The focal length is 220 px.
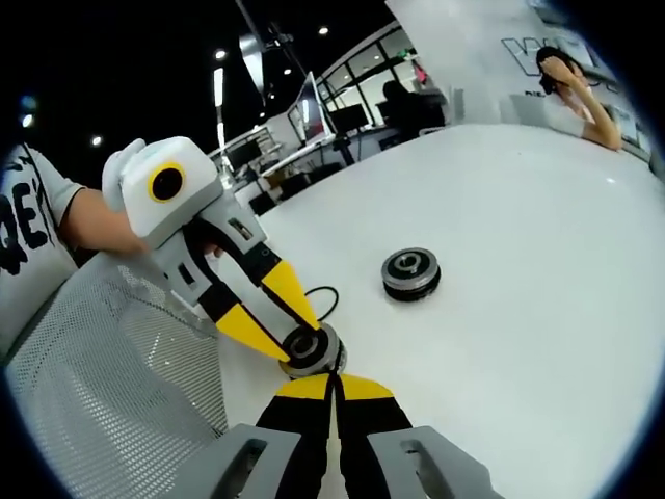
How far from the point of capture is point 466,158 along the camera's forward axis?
34.9cm

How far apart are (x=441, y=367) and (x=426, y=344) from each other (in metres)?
0.02

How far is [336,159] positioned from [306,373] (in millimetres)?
2368

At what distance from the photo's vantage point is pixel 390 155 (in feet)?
1.90

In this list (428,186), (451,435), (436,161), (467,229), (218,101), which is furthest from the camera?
(218,101)

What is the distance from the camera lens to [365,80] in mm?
2685

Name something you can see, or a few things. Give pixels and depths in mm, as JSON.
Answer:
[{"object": "metal wheel", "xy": [310, 348], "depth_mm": 124}]

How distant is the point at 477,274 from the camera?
136mm

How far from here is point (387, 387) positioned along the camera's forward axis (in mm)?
105

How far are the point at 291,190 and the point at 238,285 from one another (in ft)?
10.56

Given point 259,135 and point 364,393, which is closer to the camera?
point 364,393

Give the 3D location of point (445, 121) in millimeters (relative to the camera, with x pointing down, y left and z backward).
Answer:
(-1437, -1106, -1638)

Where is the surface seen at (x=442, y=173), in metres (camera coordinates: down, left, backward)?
(-0.159, -0.186, -0.323)

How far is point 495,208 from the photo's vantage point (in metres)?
0.19

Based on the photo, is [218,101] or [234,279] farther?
[218,101]

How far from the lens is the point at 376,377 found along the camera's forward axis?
0.368ft

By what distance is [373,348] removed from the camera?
0.13 m

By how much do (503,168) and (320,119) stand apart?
0.55 metres
